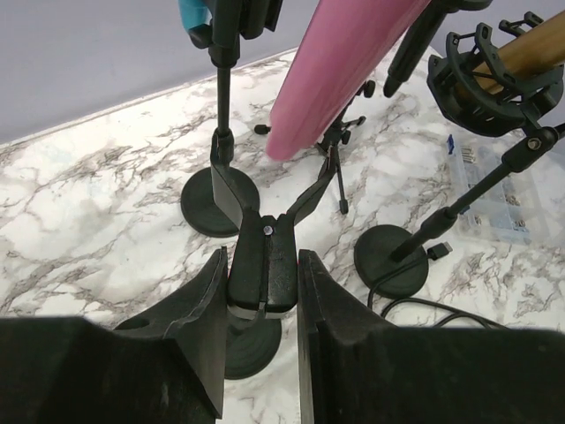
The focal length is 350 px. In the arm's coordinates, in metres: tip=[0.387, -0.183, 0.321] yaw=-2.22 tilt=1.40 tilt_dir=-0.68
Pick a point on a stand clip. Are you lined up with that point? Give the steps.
Stand clip: at (263, 252)
Where the gripper would land, going straight down: (270, 259)
Error right in the image ≈ -0.005 m
Error up in the image ≈ -0.004 m
Image right, in the arm's axes = (cos(yaw), sin(yaw)) = (cos(-2.22), sin(-2.22)) = (-0.605, -0.797)
Image up, in the arm's axes = (-sin(yaw), cos(yaw)) = (0.797, -0.605)
Move = error right × image right + error up × image up = -0.005 × (-0.605, -0.797) + (-0.004) × (0.797, -0.605) = (0.000, 0.006) m
Goal = tip + move = (0.387, -0.183) + (0.000, 0.006) = (0.387, -0.177) m
Distance to move = √(0.000² + 0.006²) = 0.006 m
Lined up (within 0.02 m)? 0.006 < 0.02, so yes
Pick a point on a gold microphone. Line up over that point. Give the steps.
Gold microphone: at (521, 53)
Where the gripper would land, going straight down: (270, 259)
Error right in the image ≈ 0.179 m
Error up in the image ≈ 0.168 m
Image right, in the arm's axes = (cos(yaw), sin(yaw)) = (cos(-2.22), sin(-2.22)) = (-0.605, -0.797)
Image up, in the arm's axes = (-sin(yaw), cos(yaw)) = (0.797, -0.605)
Move = error right × image right + error up × image up = 0.179 × (-0.605, -0.797) + 0.168 × (0.797, -0.605) = (0.026, -0.244) m
Goal = tip + move = (0.387, -0.183) + (0.026, -0.244) = (0.413, -0.427) m
Distance to move = √(0.026² + (-0.244)²) = 0.245 m
Lined up to begin with (within 0.02 m)? 0.245 ≥ 0.02, so no
